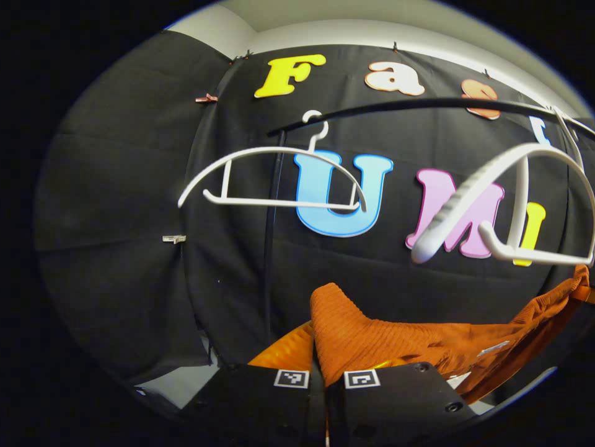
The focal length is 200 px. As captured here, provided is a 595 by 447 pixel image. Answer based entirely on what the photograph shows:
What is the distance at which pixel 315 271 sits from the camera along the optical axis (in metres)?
0.636

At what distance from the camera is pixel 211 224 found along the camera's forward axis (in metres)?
0.813

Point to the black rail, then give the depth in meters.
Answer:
(427, 105), 0.156 meters

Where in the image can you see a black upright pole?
(269, 248)

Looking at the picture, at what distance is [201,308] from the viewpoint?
2.878 feet

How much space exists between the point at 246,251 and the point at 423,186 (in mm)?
685

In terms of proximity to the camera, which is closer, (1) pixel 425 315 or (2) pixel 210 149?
(1) pixel 425 315

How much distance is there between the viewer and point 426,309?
1.665ft

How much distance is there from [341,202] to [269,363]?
56.6 centimetres

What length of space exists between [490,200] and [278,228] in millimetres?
734

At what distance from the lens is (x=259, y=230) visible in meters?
0.730

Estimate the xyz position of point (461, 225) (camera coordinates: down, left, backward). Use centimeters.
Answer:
(0.4, -49.7, -45.5)

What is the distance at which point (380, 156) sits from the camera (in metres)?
0.538

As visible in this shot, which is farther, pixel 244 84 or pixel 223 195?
pixel 244 84

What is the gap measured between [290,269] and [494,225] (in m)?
0.735

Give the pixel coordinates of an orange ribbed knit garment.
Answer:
[402,345]

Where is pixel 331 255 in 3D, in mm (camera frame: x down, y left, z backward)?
(115, -105, -612)

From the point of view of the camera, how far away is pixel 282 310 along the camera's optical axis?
0.698m

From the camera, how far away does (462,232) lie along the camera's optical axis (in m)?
0.455
